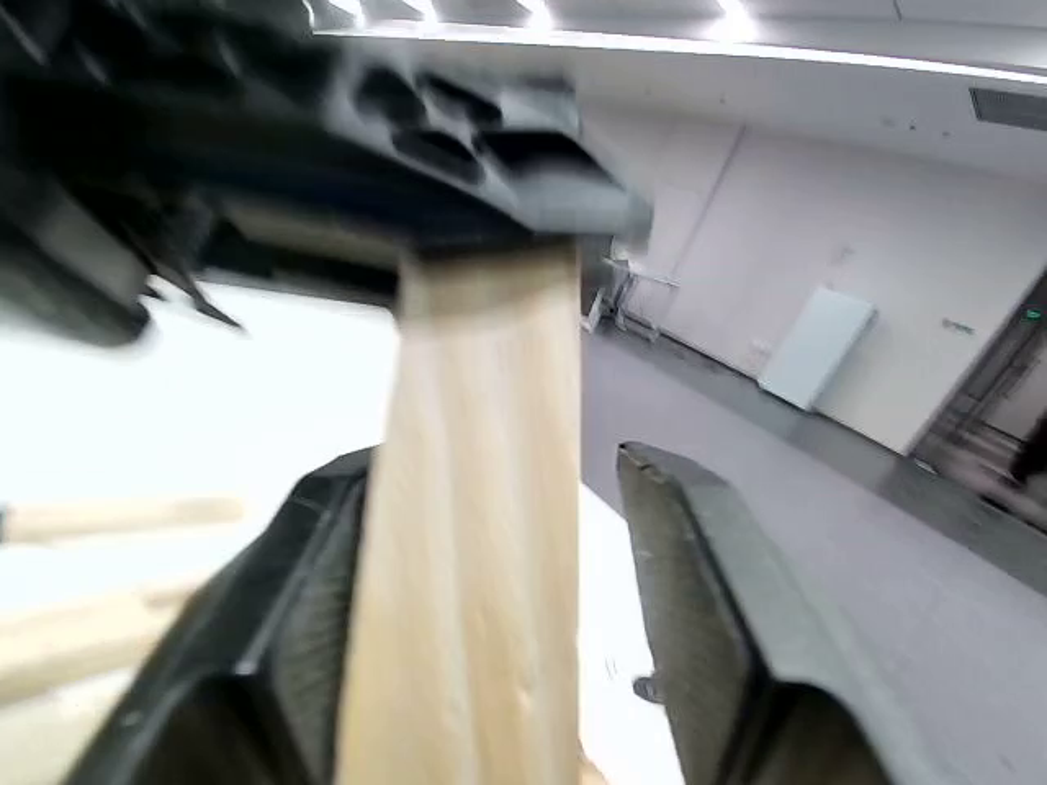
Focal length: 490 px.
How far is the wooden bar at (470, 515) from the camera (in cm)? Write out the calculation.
Actual size ≈ 3.1 cm
Edge pixels: (365, 515), (577, 516)
Size in the image = √((577 − 365)² + (516 − 515)²) = 212 px
Depth = focal length × actual size / size in the image = 490 × 3.1 / 212 = 7.2 cm
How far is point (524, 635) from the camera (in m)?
0.070
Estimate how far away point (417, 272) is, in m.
0.080
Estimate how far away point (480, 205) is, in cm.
7.7
